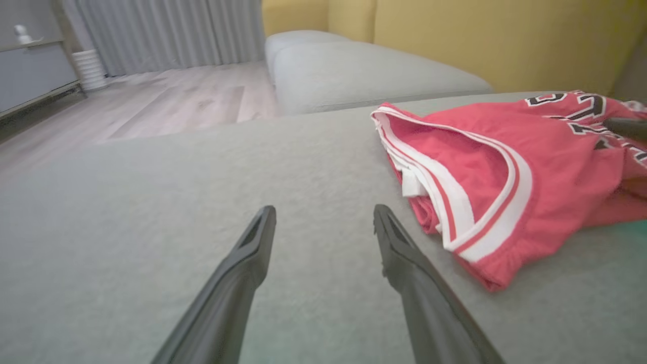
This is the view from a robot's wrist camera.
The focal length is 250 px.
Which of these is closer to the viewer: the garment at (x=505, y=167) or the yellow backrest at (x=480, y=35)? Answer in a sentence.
The garment is in front.
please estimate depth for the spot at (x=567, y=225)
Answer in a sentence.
The camera is 14.6 cm from the spot at (x=567, y=225).
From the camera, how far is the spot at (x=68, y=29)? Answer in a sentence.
I'd estimate 215.5 cm.
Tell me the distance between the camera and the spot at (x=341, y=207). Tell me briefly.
19.8 cm, roughly.
